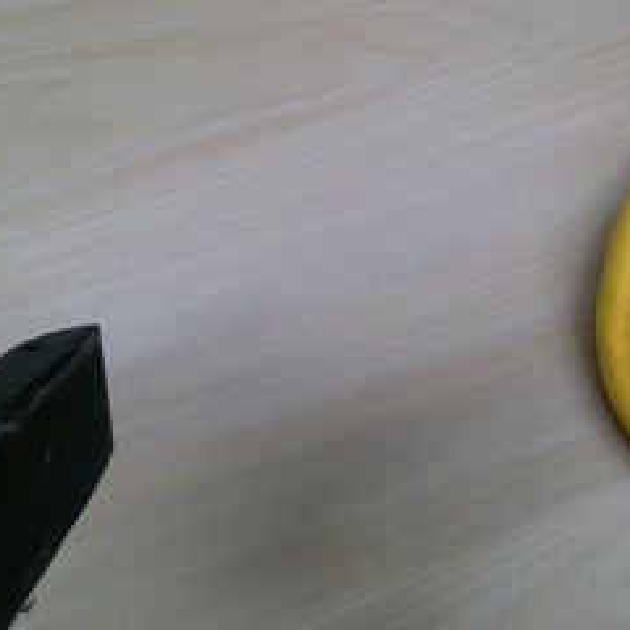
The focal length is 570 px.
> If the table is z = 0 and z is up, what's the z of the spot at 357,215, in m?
0.000 meters.
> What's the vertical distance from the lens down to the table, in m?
0.152 meters.
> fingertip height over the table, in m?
0.042 meters.
